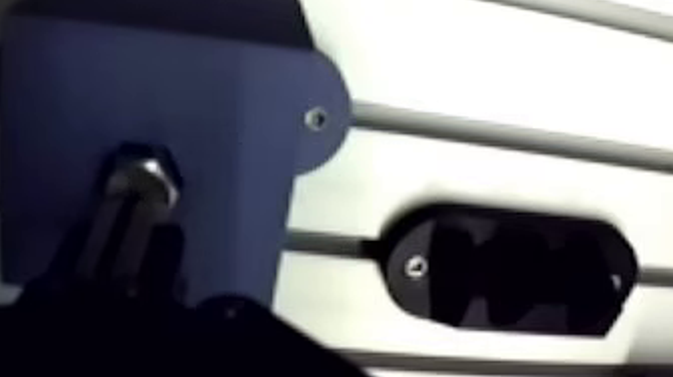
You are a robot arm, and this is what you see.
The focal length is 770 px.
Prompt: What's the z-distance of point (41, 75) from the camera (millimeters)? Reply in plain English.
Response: From where the picture was taken, point (41, 75) is about 171 mm away.

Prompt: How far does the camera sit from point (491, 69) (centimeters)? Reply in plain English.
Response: From the lens, point (491, 69) is about 25.5 cm away.

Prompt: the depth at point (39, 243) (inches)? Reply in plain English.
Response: Point (39, 243) has a depth from the camera of 7.4 in.

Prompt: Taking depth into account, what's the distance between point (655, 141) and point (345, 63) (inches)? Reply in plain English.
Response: The real-world distance between point (655, 141) and point (345, 63) is approximately 4.8 in.

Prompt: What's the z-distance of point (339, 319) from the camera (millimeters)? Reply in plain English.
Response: From the viewpoint of this photo, point (339, 319) is 293 mm away.

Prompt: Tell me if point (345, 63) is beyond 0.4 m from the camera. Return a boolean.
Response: False

